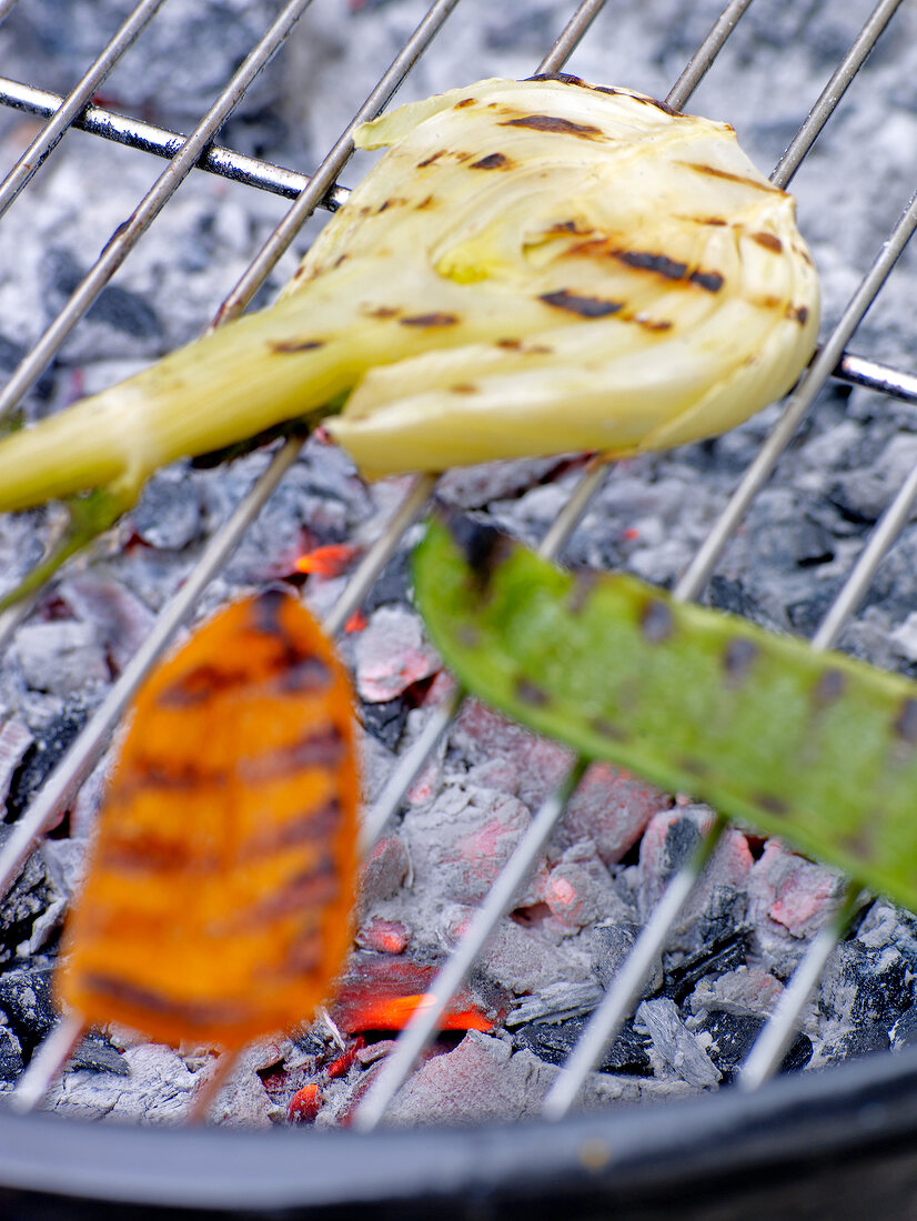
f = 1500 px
1. Can you tell how far the spot at pixel <312, 888> is from the camera?
It's 20.0 centimetres away.
2. Using depth, how far is the burning charcoal at <402, 994> from the vegetable on grill at <222, 839>?
Looks like 8.9 centimetres.
3. Give me the depth of the vegetable on grill at <222, 839>.
The camera is 20.3 centimetres from the vegetable on grill at <222, 839>.
4. Estimate the true distance between the spot at pixel <312, 888> and the spot at pixel <547, 901>.
They're about 10.2 centimetres apart.
5. Compare the depth of the spot at pixel <664, 849> and the spot at pixel <527, 688>. Which is farther?
The spot at pixel <664, 849> is more distant.
6. Estimate depth: the burning charcoal at <402, 994>.
Somewhere near 28.0 centimetres.
7. Please tell me the depth of the spot at pixel <547, 901> as seen from the camera.
The camera is 29.3 centimetres from the spot at pixel <547, 901>.
8. Between the spot at pixel <527, 688> and the spot at pixel <664, 849>, how far is it?
Around 9.0 centimetres, point to point.
